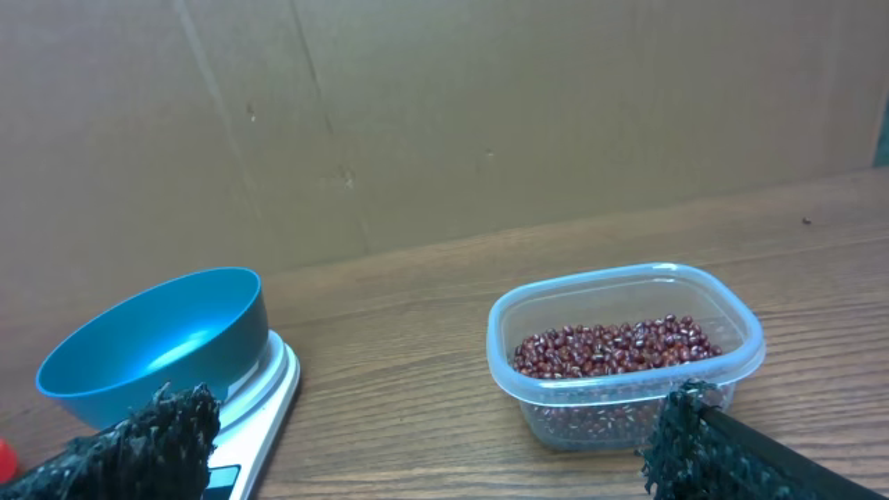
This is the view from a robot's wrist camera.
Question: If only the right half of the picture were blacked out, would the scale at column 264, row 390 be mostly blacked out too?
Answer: No.

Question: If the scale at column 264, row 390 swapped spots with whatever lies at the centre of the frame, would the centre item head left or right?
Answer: Left.

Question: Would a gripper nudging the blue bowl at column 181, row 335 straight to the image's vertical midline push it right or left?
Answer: Right.

